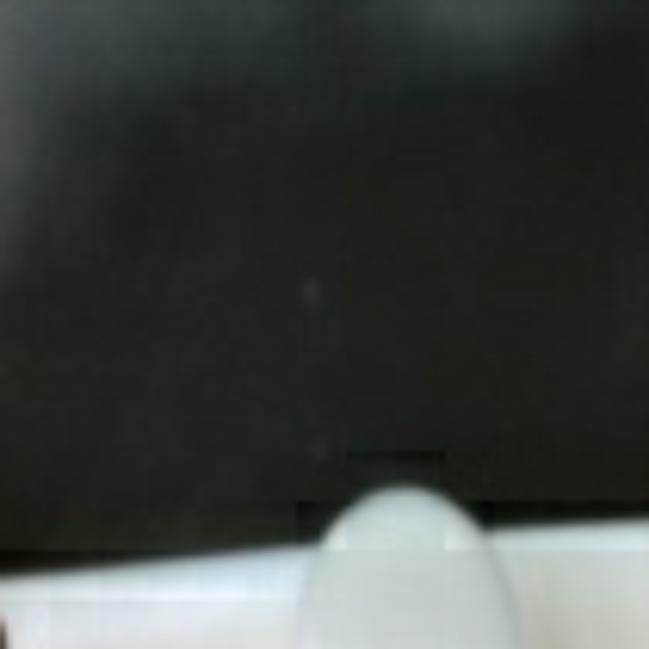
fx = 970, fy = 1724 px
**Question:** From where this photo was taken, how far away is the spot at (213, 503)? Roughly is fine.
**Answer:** 11 centimetres

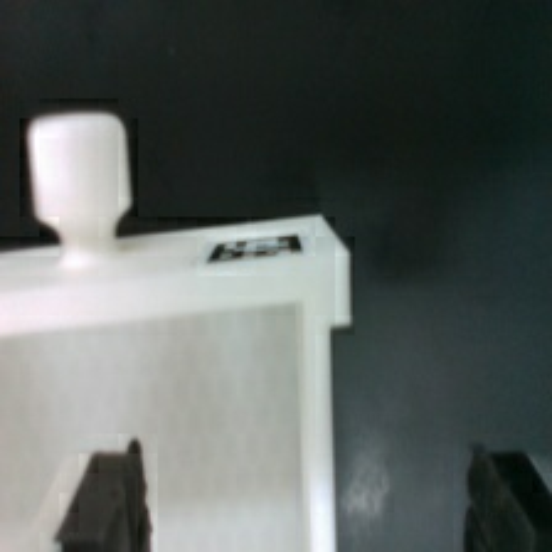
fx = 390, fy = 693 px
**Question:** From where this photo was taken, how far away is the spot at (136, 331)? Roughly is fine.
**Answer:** 12 centimetres

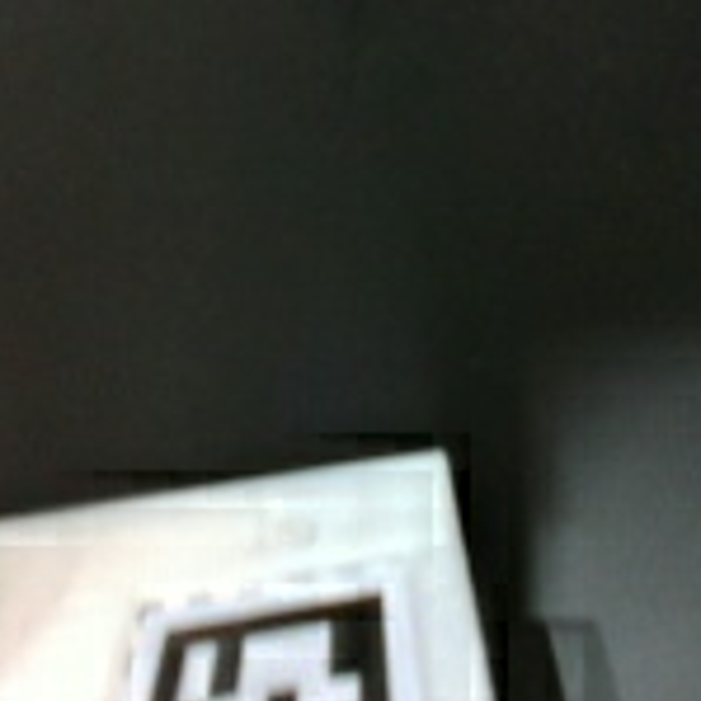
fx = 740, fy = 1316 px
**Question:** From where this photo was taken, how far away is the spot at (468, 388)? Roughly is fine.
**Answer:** 9 centimetres

